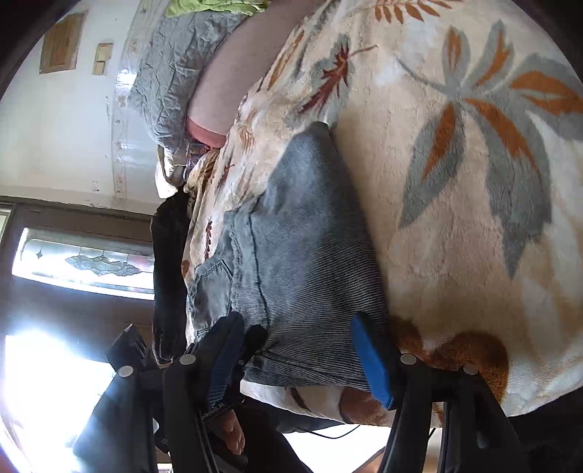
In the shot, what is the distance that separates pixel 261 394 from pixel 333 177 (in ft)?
0.824

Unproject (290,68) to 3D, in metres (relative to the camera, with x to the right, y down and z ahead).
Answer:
(-0.007, -0.323, 0.283)

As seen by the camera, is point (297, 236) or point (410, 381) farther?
point (297, 236)

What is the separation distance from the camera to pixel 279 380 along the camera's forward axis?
168 mm

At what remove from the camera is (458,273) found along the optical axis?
80 mm

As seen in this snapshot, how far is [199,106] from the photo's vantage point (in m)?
0.558

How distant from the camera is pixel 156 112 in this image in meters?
0.537

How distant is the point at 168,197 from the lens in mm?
904

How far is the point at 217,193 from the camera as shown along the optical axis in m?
0.538

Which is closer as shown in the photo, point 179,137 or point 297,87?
point 297,87

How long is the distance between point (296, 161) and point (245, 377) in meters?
0.217

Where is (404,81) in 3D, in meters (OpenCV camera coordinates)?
(0.075, -0.121, 0.105)

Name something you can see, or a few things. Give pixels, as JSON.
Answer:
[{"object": "window", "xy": [83, 262]}]

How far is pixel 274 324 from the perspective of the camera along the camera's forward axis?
0.603ft

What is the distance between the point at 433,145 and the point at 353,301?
0.097 m

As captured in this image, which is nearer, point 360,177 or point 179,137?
point 360,177

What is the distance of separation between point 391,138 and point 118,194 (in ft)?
5.496

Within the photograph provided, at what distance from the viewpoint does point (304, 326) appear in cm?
15.2
